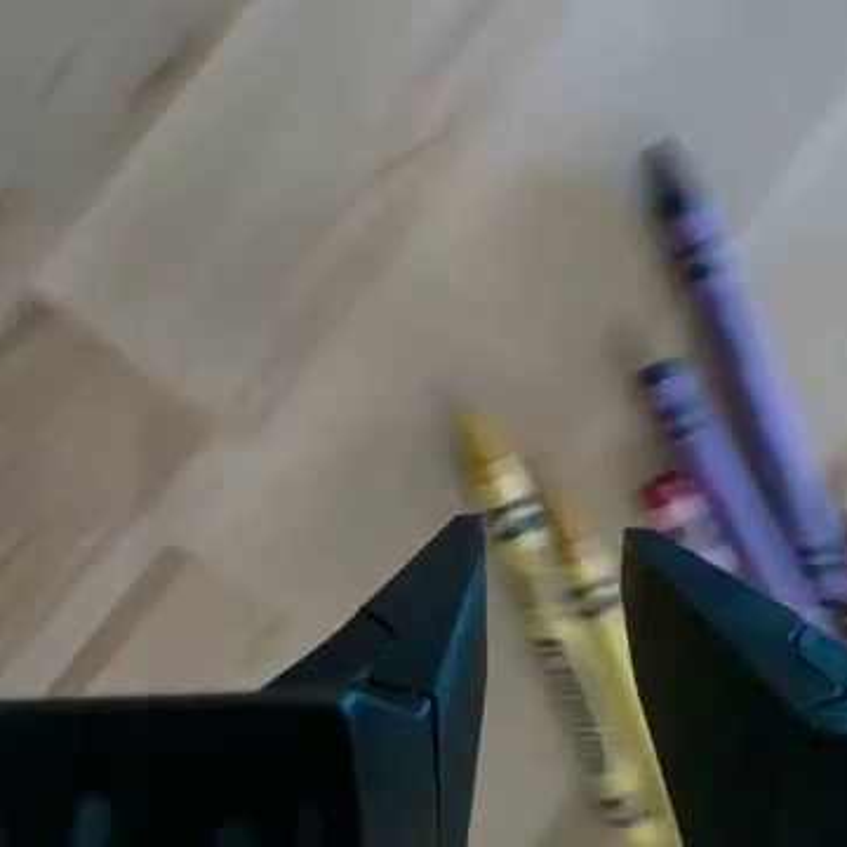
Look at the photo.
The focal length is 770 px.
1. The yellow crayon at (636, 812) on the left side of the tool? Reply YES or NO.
NO
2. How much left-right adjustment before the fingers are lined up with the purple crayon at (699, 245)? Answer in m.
right 0.026
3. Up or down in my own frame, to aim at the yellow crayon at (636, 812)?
down
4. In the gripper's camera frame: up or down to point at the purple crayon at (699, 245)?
up
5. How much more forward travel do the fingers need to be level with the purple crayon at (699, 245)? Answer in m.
0.048
